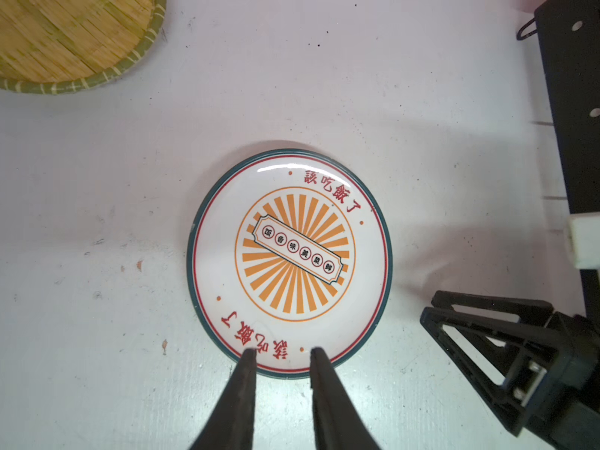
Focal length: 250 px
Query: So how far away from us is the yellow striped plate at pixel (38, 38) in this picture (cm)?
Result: 19.8 centimetres
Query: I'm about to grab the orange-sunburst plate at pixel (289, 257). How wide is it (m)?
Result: 0.182 metres
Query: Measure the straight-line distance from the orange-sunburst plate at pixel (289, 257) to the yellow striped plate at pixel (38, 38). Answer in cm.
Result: 26.1 centimetres
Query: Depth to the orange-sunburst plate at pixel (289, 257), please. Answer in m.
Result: 0.230 metres
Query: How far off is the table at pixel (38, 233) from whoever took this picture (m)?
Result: 0.190 metres
